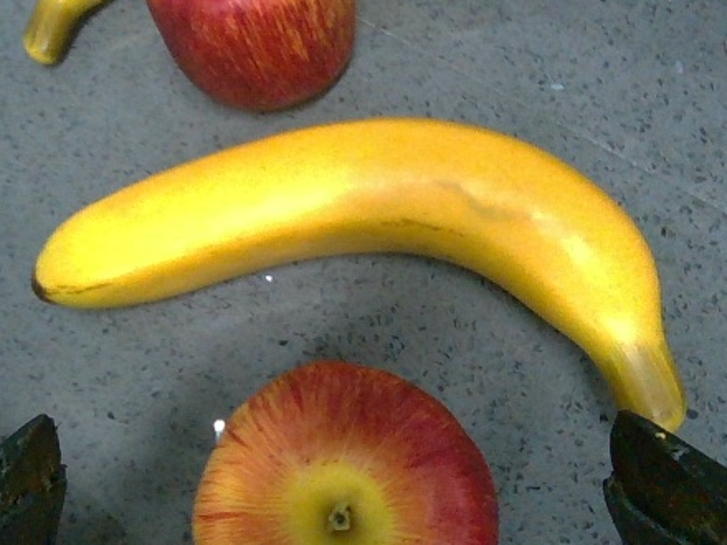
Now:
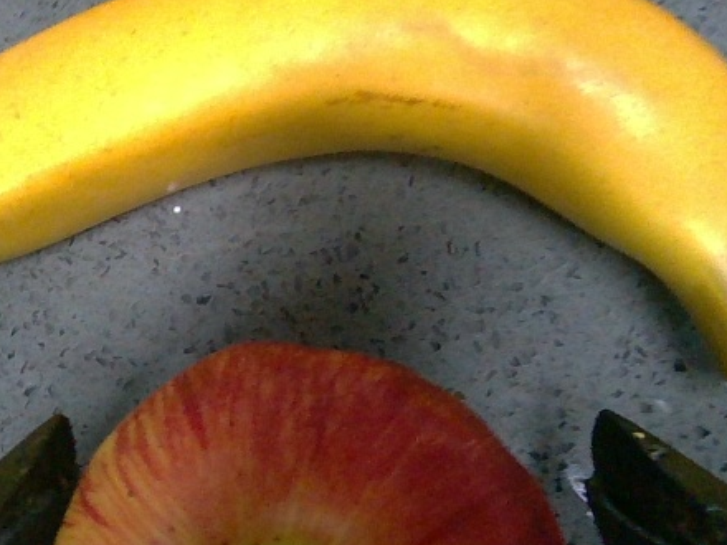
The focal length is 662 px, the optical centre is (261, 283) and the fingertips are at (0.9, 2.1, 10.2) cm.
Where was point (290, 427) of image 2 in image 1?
[347, 403]
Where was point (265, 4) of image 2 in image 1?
[349, 159]
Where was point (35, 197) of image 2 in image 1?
[185, 262]
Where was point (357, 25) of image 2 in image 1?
[405, 179]
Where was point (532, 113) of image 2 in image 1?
[511, 242]
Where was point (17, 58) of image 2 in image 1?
[185, 173]
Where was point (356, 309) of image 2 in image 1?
[388, 359]
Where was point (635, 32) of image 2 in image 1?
[576, 201]
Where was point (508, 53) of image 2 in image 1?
[497, 205]
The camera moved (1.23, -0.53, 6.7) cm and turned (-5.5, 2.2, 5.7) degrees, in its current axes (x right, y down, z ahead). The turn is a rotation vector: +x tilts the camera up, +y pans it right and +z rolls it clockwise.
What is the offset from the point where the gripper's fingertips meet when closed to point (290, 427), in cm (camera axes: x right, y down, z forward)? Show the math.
In image 1: (347, 403)
Lens distortion: small
Corrected for the turn = (347, 403) rotated by (5.5, -2.2, -5.7) degrees = (329, 330)
Parallax in y = 330 - 427 = -97 px
Pixels from centre = 330 - 283 = 47 px
Depth = (focal length * move down - pixels from centre * move ahead) / parallax = (662 * (-0.53) - 47 * 6.7) / (-97) = (-350.86 - 314.9) / (-97) = -665.76 / (-97) = 6.9 cm
Right of the camera = (x - centre x) * depth / focal length = (290 - 261) * 6.9 / 662 = 0.3 cm
Down from the camera = (y - centre y) * depth / focal length = (427 - 283) * 6.9 / 662 = 1.5 cm
Offset = (right, down, depth) - fingertips = (0.3, 1.5, 6.9) - (0.9, 2.1, 10.2) = (-0.6, -0.6, -3.3) cm
Between the fingers? no
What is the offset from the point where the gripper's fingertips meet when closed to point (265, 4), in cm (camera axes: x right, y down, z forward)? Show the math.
In image 1: (349, 159)
Lens distortion: small
Corrected for the turn = (349, 159) rotated by (5.5, -2.2, -5.7) degrees = (309, 85)
Parallax in y = 85 - 4 = 81 px
Pixels from centre = 85 - 283 = -198 px
Depth = (focal length * move down - pixels from centre * move ahead) / parallax = (662 * (-0.53) - (-198) * 6.7) / 81 = (-350.86 - (-1326.6)) / 81 = 975.74 / 81 = 12.0 cm
Right of the camera = (x - centre x) * depth / focal length = (265 - 261) * 12.0 / 662 = 0.1 cm
Down from the camera = (y - centre y) * depth / focal length = (4 - 283) * 12.0 / 662 = -5.1 cm
Offset = (right, down, depth) - fingertips = (0.1, -5.1, 12.0) - (0.9, 2.1, 10.2) = (-0.8, -7.2, 1.8) cm
Between the fingers? no
